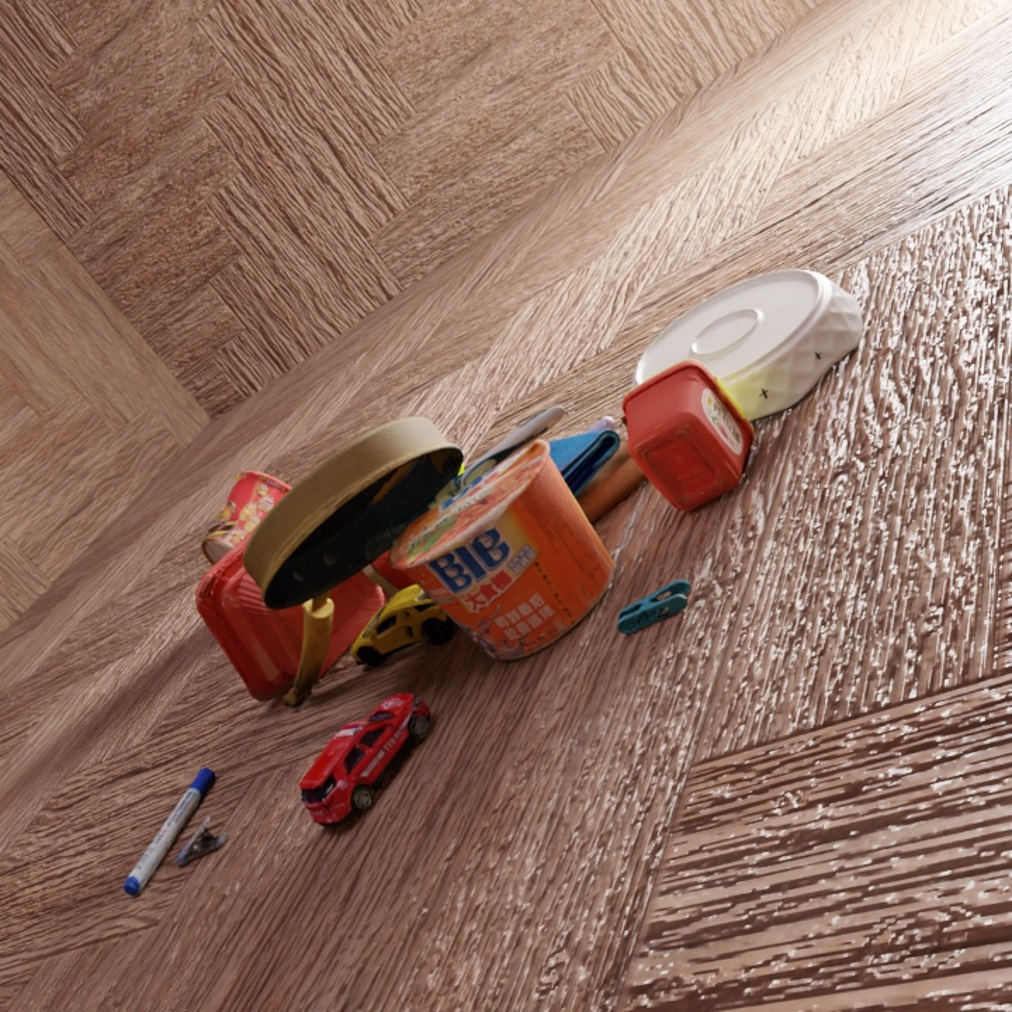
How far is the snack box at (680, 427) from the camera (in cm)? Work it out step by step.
Edge pixels: (645, 380), (727, 492)
Actual span ≈ 10.5 cm
Apparent span = √((727 − 645)² + (492 − 380)²) = 139 px
Focal length ≈ 1290 px
Distance = focal length × actual span / apparent span = 1290 × 10.5 / 139 = 97.4 cm
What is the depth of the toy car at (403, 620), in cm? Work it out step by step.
Edge pixels: (358, 664), (427, 595)
Actual span ≈ 8.6 cm
Apparent span = √((427 − 358)² + (664 − 595)²) = 98 px
Distance = focal length × actual span / apparent span = 1290 × 8.6 / 98 = 113.2 cm
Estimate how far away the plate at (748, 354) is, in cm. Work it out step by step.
Edge pixels: (639, 385), (823, 274)
Actual span ≈ 18.1 cm
Apparent span = √((823 − 639)² + (385 − 274)²) = 215 px
Distance = focal length × actual span / apparent span = 1290 × 18.1 / 215 = 108.6 cm
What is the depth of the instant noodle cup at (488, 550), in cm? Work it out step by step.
Edge pixels: (390, 559), (550, 451)
Actual span ≈ 14.7 cm
Apparent span = √((550 − 390)² + (559 − 451)²) = 193 px
Distance = focal length × actual span / apparent span = 1290 × 14.7 / 193 = 98.3 cm
